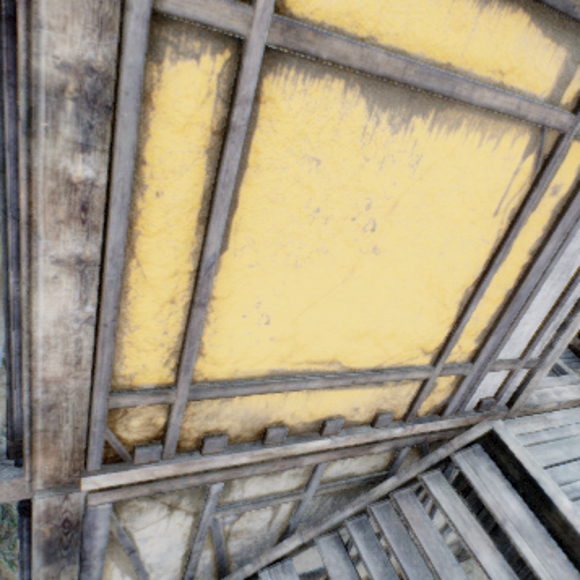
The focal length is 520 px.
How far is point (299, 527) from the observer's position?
4160mm

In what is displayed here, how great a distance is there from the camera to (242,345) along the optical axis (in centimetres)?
277

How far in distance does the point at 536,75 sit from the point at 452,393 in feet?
7.61

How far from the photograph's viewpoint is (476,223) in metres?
2.87

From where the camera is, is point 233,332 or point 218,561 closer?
point 233,332

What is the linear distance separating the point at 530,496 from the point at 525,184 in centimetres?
241

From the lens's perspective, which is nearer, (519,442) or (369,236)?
(369,236)

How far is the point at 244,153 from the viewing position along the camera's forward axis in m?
2.16

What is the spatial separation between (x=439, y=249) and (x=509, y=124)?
73cm

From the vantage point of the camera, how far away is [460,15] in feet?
6.99

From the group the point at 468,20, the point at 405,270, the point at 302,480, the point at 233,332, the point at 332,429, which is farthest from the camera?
the point at 302,480

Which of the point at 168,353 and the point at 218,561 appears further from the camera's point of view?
the point at 218,561

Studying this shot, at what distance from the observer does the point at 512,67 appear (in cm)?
236

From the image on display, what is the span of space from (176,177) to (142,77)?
387 mm

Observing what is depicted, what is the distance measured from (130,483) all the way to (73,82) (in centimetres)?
213

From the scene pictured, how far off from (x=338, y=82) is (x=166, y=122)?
69 cm

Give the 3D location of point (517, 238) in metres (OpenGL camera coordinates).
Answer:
(1.40, 0.32, -3.07)

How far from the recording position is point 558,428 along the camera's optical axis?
4.36 meters

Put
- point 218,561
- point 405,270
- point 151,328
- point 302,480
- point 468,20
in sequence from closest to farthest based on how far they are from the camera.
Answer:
point 468,20 → point 151,328 → point 405,270 → point 302,480 → point 218,561

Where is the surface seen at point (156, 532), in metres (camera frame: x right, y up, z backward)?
(-0.86, -1.60, -3.43)

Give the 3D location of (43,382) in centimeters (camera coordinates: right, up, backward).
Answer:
(-109, -43, -246)

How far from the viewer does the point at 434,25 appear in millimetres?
2119

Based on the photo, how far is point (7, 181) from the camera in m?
2.16
